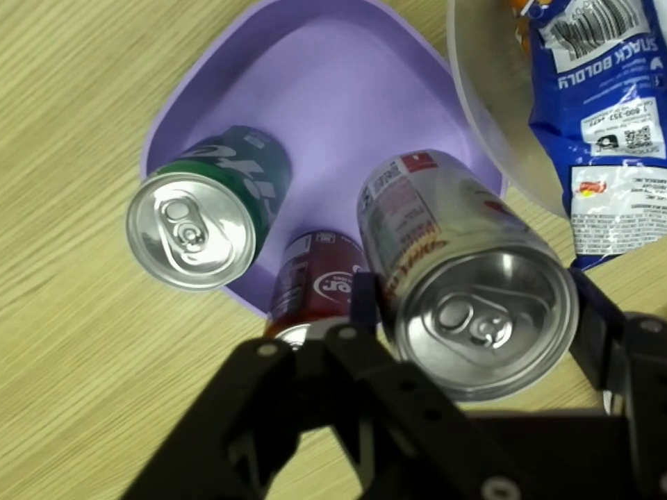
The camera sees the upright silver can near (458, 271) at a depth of 13.5 centimeters.
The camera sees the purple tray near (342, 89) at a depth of 29.2 centimeters.
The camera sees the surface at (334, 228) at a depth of 32.8 centimeters.
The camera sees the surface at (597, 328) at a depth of 12.9 centimeters.
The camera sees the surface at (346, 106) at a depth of 29.6 centimeters.
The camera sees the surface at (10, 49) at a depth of 29.1 centimeters.
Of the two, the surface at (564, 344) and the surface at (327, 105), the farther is the surface at (327, 105).
